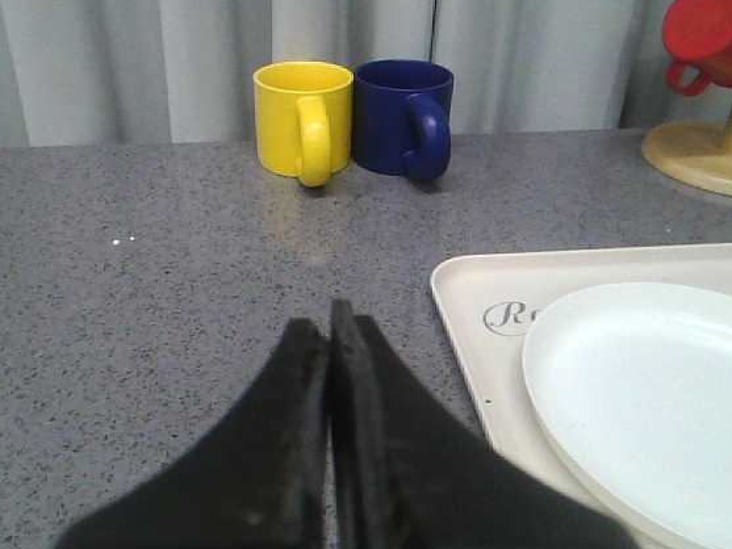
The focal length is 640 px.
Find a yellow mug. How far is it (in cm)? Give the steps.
Location: (304, 97)
Opposite edges: (256, 124), (350, 124)
Apparent size = 350 − 256 = 94 px
Real size ≈ 8.3 cm
Depth = focal length × real size / apparent size = 640 × 8.3 / 94 = 56.5 cm
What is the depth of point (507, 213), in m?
0.52
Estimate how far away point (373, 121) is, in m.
0.56
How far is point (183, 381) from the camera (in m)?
0.36
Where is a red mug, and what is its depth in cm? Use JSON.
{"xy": [703, 30], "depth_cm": 49.3}
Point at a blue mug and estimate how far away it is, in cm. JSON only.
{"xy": [400, 96], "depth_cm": 53.8}
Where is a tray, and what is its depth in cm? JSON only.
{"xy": [490, 297], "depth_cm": 42.2}
